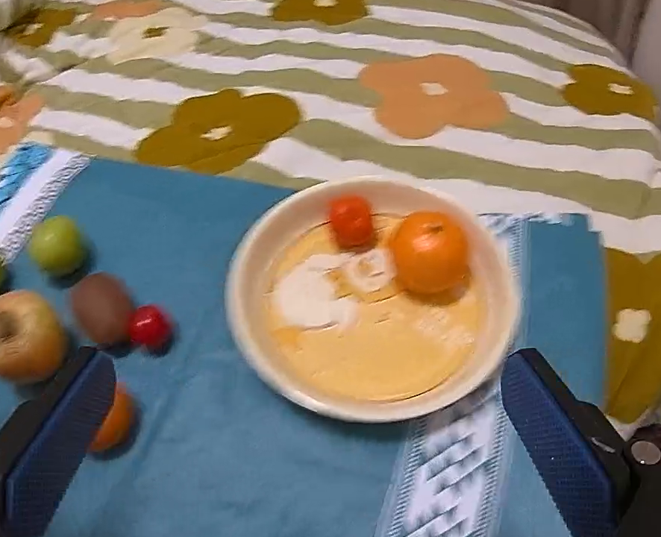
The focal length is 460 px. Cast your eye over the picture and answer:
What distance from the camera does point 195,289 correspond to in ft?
1.154

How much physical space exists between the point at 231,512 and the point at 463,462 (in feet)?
0.487

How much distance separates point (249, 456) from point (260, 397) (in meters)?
0.042

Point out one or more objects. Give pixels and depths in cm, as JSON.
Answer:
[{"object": "cream bowl", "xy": [501, 311], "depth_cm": 30.3}, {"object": "flowered blanket", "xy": [343, 87], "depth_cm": 80.5}, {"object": "blue cloth", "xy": [231, 535], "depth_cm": 24.5}, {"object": "kiwi", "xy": [102, 307], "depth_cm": 30.4}, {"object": "small red-orange tomato", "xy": [352, 219], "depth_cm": 34.4}, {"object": "yellow apple", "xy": [20, 335], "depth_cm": 26.5}]

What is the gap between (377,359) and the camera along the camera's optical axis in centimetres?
30.7

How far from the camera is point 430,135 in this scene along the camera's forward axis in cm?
73.5

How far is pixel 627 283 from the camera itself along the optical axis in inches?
20.63

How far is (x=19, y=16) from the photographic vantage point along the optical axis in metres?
0.954

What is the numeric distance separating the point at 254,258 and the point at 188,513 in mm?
187

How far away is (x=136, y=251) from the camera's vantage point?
377mm

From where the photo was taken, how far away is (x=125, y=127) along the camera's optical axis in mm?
800

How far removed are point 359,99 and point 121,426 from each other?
690mm

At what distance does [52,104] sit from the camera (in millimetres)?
868

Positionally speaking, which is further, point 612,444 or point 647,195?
point 647,195

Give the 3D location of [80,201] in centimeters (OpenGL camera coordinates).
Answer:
(-25.7, 6.5, -41.8)

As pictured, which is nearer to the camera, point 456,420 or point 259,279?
point 456,420

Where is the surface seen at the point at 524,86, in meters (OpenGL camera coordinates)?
(0.391, 0.351, -0.800)

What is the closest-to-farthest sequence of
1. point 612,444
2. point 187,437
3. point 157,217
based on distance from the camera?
1. point 612,444
2. point 187,437
3. point 157,217
